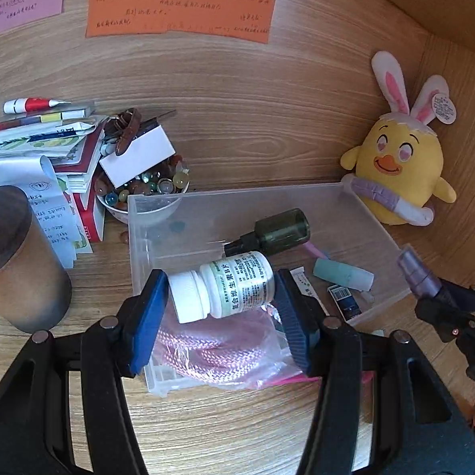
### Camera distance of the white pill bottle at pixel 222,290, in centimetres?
The white pill bottle at pixel 222,290 sits about 10.9cm away.

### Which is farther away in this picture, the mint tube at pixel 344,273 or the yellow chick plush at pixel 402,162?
The farther one is the yellow chick plush.

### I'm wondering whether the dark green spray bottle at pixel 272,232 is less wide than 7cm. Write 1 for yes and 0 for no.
1

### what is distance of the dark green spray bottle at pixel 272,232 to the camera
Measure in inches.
Maybe 10.1in.

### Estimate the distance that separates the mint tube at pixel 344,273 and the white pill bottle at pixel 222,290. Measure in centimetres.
Straight line: 19.2cm.

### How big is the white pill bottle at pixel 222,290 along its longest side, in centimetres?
I'd guess 4.9cm.

